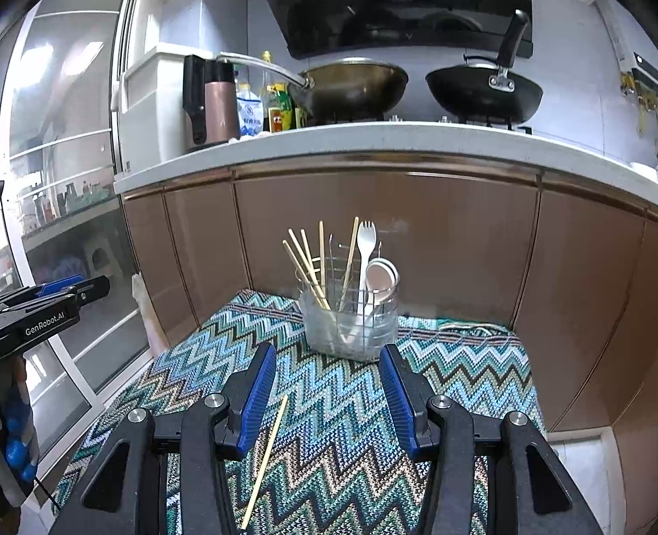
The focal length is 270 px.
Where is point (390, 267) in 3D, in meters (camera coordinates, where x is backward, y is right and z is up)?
(-0.350, 0.081, 0.001)

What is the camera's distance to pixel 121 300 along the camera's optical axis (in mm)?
922

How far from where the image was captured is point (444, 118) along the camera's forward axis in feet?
1.453

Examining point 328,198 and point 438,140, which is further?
point 328,198

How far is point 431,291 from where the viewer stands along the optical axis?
458 millimetres

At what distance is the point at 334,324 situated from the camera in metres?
0.370

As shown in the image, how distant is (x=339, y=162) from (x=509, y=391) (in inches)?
17.18

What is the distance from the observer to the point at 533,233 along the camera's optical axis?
346mm

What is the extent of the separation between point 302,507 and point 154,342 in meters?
1.041

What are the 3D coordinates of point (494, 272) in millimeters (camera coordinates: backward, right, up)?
(-400, 284, -5)

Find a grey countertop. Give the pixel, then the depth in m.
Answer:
[366, 139], 0.381 m

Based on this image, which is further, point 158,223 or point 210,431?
point 158,223

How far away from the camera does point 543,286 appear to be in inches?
14.59

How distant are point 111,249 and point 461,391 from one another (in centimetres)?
126.5

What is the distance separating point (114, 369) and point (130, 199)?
79.6 centimetres

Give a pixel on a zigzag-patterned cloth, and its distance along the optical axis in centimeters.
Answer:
(344, 419), 29.3 centimeters

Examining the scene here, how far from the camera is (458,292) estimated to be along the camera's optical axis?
0.440 m

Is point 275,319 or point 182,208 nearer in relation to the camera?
point 275,319

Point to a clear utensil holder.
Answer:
(350, 327)

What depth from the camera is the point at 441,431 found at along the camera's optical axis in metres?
0.063
